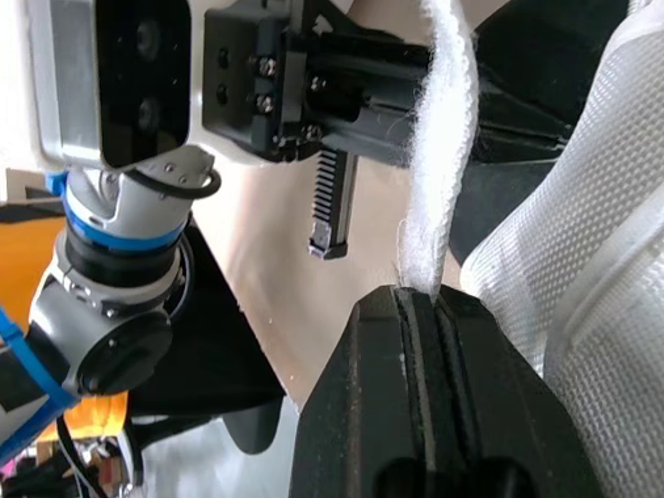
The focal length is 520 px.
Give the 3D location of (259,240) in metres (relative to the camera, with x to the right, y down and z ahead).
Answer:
(-0.050, -0.005, 0.358)

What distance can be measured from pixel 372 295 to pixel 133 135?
0.074 meters

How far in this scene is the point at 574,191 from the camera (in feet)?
0.288

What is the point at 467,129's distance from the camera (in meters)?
0.088

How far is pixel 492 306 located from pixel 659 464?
40mm

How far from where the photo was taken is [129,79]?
120 millimetres

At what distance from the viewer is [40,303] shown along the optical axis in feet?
0.948

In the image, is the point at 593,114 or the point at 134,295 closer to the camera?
the point at 593,114

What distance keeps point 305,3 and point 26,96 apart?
71 millimetres

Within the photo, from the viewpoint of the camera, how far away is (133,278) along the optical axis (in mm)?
275

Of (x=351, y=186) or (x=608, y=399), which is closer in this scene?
(x=608, y=399)

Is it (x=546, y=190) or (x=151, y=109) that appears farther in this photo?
(x=151, y=109)

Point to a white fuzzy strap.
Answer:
(435,117)

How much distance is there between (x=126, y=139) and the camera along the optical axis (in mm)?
123

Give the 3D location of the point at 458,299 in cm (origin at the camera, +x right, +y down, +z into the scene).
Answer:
(2.1, 0.9, 8.5)

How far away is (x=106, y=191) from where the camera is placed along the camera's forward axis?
237 millimetres

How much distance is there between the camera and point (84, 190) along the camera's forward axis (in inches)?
9.47

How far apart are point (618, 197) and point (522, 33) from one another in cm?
6.0
